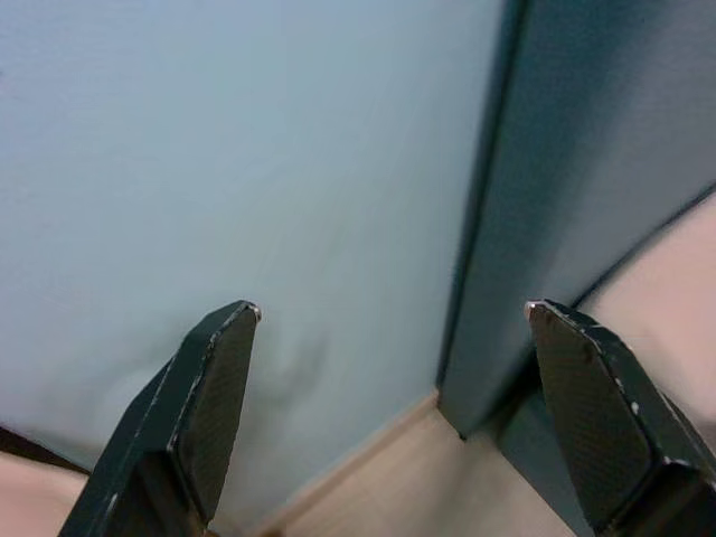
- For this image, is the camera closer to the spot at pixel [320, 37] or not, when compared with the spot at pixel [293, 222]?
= yes
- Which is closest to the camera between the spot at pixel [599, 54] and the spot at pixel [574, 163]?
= spot at pixel [599, 54]
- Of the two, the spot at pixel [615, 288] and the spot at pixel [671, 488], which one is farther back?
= spot at pixel [615, 288]
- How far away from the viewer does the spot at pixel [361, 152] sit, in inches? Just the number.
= 12.3
